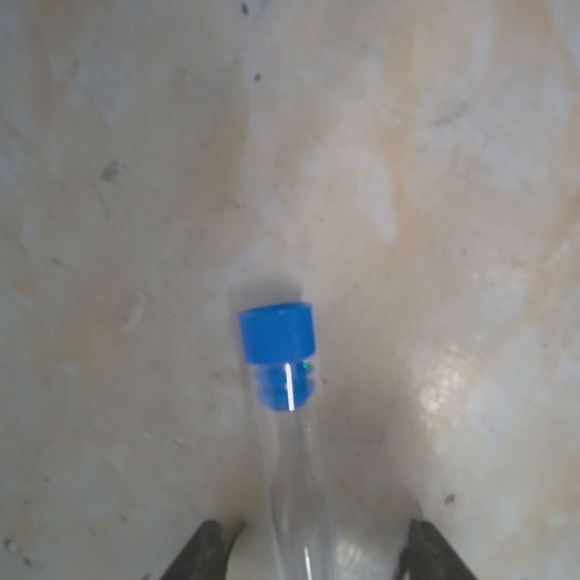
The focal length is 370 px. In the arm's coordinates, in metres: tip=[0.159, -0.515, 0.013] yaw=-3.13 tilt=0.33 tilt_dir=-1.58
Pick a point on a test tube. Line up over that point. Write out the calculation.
Test tube: at (294, 488)
Going straight down, the gripper lands at: (306, 533)
Offset right in the image ≈ -0.003 m
Offset up in the image ≈ 0.013 m
Image right, in the arm's axes = (cos(yaw), sin(yaw)) = (cos(-3.13), sin(-3.13)) = (-1.000, -0.012)
Image up, in the arm's axes = (-sin(yaw), cos(yaw)) = (0.012, -1.000)
Move = offset right × image right + offset up × image up = -0.003 × (-1.000, -0.012) + 0.013 × (0.012, -1.000) = (0.003, -0.013) m
New position = tip + move = (0.159, -0.515) + (0.003, -0.013) = (0.162, -0.528) m
Length of the move = √(0.003² + (-0.013)²) = 0.013 m
Lined up to begin with (within 0.02 m)? 0.013 < 0.02, so yes
